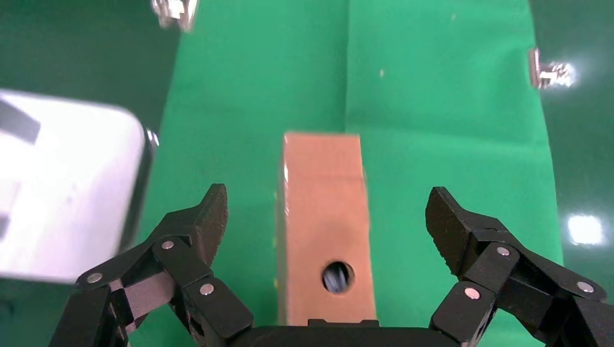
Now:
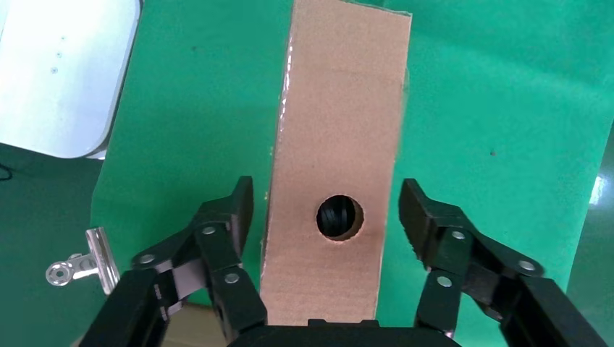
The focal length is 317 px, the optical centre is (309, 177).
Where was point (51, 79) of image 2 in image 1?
[64, 208]
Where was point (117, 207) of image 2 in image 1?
hidden
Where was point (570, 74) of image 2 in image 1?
[506, 138]
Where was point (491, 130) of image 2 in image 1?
[456, 193]
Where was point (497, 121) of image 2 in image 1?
[458, 185]
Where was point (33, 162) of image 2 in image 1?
[43, 287]
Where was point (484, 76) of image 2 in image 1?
[438, 150]
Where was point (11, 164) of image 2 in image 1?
[22, 293]
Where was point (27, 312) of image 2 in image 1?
out of view
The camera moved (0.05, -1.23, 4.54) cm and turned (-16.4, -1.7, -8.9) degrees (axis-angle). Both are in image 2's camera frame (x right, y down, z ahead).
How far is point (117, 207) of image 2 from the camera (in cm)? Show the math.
In image 1: hidden, so can't triangulate
Depth ≈ 38.1 cm
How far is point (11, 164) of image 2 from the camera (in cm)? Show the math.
In image 1: (22, 293)
Lens distortion: small
Corrected for the turn = (22, 293) rotated by (16.4, 1.7, 8.9) degrees = (43, 155)
Shift in x = 43 − 11 = 32 px
Pixels from centre = 43 − 309 = -266 px
Depth = (focal length × move right − pixels from centre × move ahead) / shift = (317 × 0.05 − (-266) × 4.54) / 32 = (15.85 − (-1207.64)) / 32 = 1223.49 / 32 = 38.2 cm
